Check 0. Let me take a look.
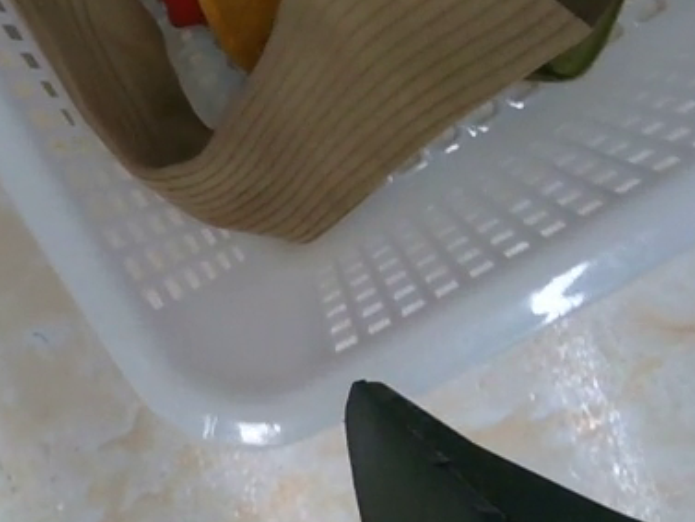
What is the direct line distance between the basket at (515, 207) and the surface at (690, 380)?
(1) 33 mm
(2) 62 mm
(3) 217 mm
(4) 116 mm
(4)

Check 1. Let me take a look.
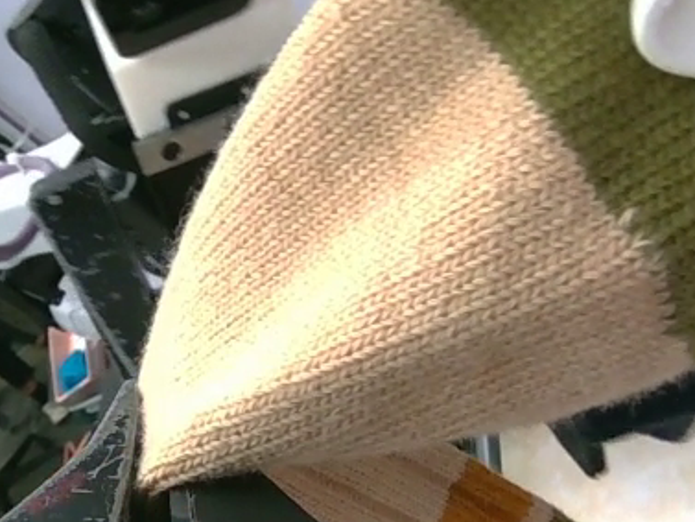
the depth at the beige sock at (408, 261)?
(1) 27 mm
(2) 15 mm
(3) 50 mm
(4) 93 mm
(4)

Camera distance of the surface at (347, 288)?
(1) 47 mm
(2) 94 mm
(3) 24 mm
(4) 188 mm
(2)

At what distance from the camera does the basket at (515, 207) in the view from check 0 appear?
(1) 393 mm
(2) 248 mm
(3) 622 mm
(2)

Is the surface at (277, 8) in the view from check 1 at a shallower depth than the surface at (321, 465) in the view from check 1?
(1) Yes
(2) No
(2)

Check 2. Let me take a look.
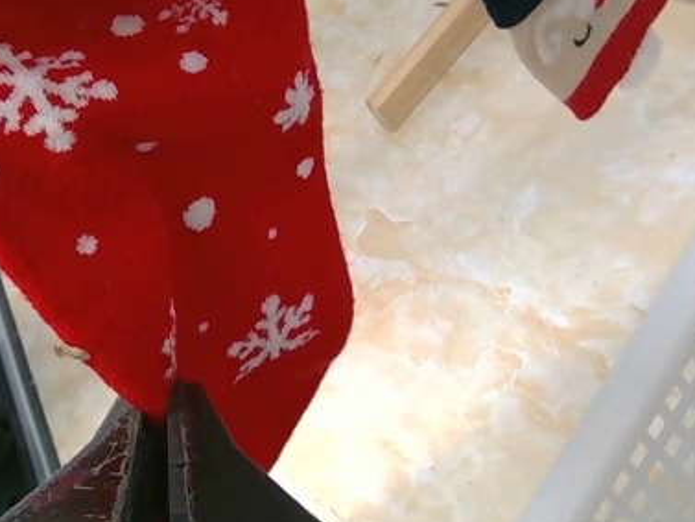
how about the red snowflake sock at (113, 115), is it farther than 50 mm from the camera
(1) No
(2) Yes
(2)

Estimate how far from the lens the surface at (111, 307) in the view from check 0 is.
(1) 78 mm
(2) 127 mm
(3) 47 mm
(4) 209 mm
(4)

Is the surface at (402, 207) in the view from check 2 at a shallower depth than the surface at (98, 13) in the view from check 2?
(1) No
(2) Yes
(1)

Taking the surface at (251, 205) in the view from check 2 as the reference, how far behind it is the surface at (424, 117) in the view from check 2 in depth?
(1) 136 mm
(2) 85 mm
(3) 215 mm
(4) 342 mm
(4)

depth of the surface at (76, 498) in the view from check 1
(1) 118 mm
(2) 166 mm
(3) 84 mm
(3)

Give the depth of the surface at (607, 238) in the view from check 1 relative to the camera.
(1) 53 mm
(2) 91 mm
(2)

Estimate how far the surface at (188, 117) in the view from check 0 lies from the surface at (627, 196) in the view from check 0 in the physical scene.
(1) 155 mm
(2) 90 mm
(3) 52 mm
(1)

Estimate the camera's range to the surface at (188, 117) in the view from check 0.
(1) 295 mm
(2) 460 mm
(1)

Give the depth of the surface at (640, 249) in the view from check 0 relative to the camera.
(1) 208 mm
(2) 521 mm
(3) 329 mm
(1)

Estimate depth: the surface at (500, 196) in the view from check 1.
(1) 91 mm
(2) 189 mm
(1)

